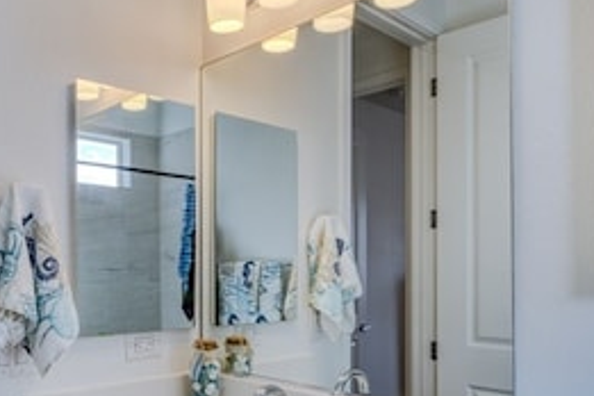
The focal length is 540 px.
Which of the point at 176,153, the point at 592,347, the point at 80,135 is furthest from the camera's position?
the point at 176,153

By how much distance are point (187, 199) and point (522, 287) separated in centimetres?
88

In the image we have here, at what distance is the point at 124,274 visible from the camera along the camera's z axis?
140cm

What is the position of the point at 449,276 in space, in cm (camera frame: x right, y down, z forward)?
(29, 18, 126)

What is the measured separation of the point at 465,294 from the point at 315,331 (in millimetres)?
377

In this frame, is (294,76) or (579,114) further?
(294,76)

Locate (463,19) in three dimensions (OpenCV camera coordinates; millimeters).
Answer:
(297, -349, 1301)

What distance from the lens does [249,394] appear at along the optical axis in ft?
4.87

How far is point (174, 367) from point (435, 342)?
2.35 feet

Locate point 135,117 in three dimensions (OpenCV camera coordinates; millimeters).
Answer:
(-465, -227, 1484)

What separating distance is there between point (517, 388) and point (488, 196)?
0.37 m

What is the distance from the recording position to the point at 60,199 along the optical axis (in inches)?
50.5

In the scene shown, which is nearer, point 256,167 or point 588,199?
point 588,199

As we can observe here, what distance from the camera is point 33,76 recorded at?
1273 millimetres

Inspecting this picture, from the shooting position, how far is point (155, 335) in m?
1.49

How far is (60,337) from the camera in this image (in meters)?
1.10

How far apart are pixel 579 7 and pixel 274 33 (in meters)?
0.70

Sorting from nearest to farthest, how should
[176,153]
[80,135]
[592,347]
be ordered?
[592,347]
[80,135]
[176,153]

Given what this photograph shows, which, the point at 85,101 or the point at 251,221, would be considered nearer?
the point at 85,101

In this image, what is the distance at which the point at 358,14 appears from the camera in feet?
4.72

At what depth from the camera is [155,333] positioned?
148 centimetres

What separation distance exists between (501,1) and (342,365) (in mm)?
828

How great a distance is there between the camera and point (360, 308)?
136cm
